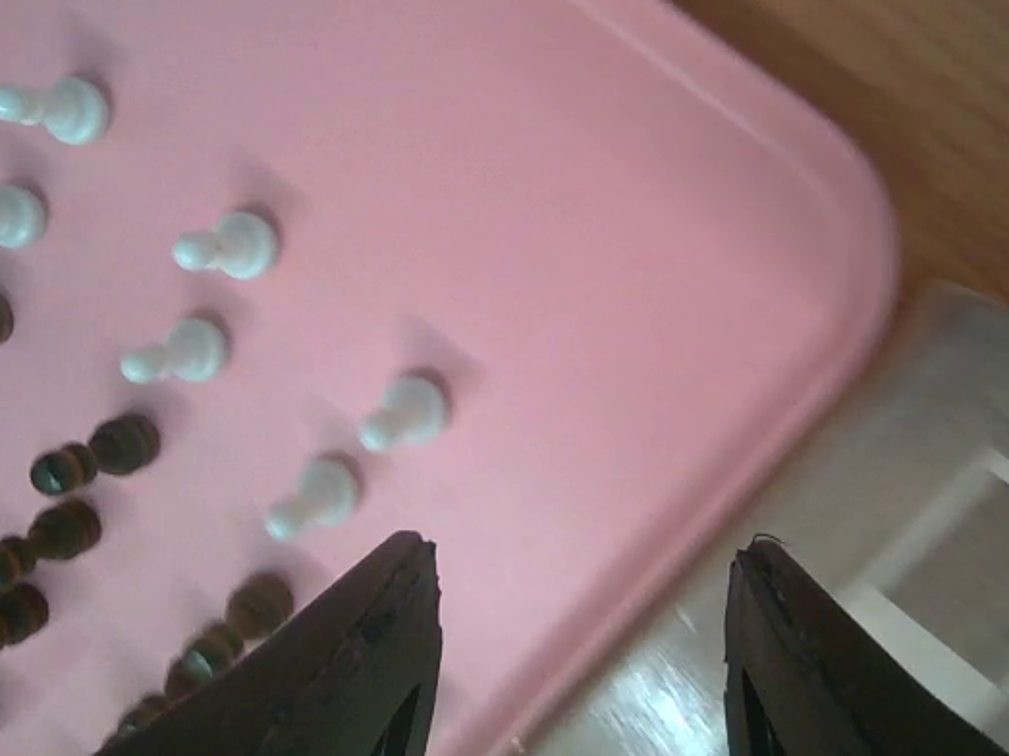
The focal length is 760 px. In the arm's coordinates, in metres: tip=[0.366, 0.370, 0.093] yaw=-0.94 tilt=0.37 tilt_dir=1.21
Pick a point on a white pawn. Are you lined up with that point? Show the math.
White pawn: pixel (72, 108)
Spot straight below the gripper: (662, 421)
Gap right in the picture ≈ -0.139 m
Gap up in the picture ≈ 0.068 m
Picture right, in the arm's axes = (cos(yaw), sin(yaw)) = (cos(-0.94), sin(-0.94)) = (0.590, -0.808)
Picture up, in the arm's axes = (-sin(yaw), cos(yaw)) = (0.808, 0.590)
Move = gap right · picture right + gap up · picture up = -0.139 · (0.590, -0.808) + 0.068 · (0.808, 0.590) = (-0.027, 0.152) m
Target = tip + move = (0.366, 0.370) + (-0.027, 0.152) = (0.339, 0.522) m
Length of the move = √((-0.027)² + 0.152²) = 0.154 m
Lined up (within 0.02 m)? 0.154 ≥ 0.02, so no
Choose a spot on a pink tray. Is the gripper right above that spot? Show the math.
Pink tray: pixel (539, 195)
Spot straight below the gripper: (662, 421)
Gap right in the picture ≈ -0.028 m
Gap up in the picture ≈ 0.049 m
Picture right, in the arm's axes = (cos(yaw), sin(yaw)) = (cos(-0.94), sin(-0.94)) = (0.590, -0.808)
Picture up, in the arm's axes = (-sin(yaw), cos(yaw)) = (0.808, 0.590)
Move = gap right · picture right + gap up · picture up = -0.028 · (0.590, -0.808) + 0.049 · (0.808, 0.590) = (0.023, 0.052) m
Target = tip + move = (0.366, 0.370) + (0.023, 0.052) = (0.389, 0.422) m
Length of the move = √(0.023² + 0.052²) = 0.057 m
Lined up (within 0.02 m)? 0.057 ≥ 0.02, so no
